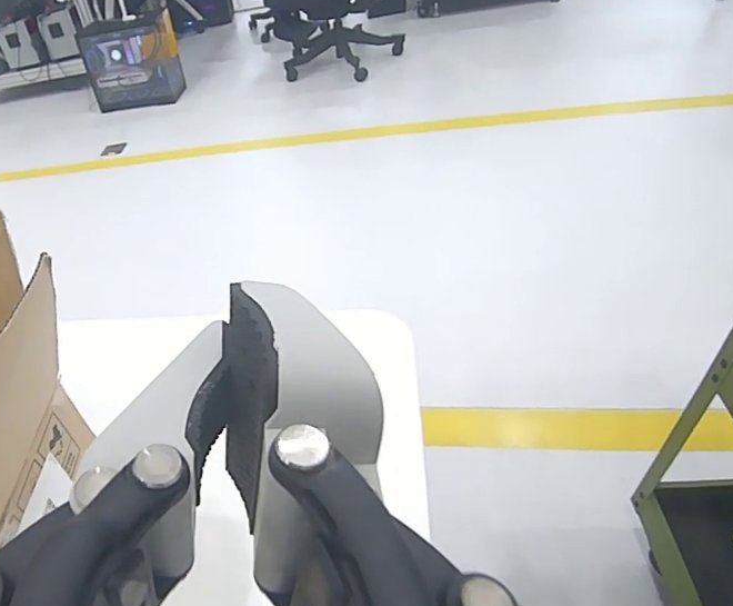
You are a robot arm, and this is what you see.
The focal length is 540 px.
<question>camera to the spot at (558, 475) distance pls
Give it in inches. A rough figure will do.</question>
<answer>The spot at (558, 475) sits about 46 inches away.</answer>
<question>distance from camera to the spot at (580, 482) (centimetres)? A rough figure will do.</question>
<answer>Estimated at 115 centimetres.</answer>
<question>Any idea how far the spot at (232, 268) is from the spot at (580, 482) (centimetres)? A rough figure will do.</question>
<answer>I get 112 centimetres.</answer>
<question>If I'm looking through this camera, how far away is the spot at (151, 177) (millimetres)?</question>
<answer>Roughly 2190 millimetres.</answer>
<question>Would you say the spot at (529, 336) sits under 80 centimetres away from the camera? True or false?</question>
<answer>False</answer>
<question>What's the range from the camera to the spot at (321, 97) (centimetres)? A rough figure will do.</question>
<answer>It's roughly 265 centimetres from the lens.</answer>
